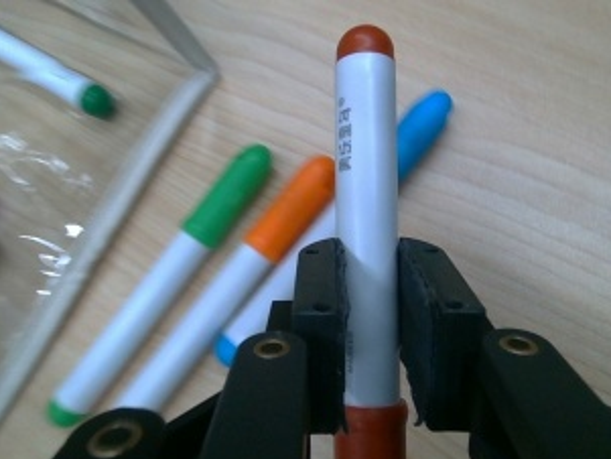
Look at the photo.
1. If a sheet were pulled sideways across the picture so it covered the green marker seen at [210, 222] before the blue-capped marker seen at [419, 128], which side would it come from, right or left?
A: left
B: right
A
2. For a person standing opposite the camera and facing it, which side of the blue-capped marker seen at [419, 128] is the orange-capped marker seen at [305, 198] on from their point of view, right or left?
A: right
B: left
A
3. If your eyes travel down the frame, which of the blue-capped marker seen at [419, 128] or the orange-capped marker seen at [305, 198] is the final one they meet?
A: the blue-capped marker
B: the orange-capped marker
B
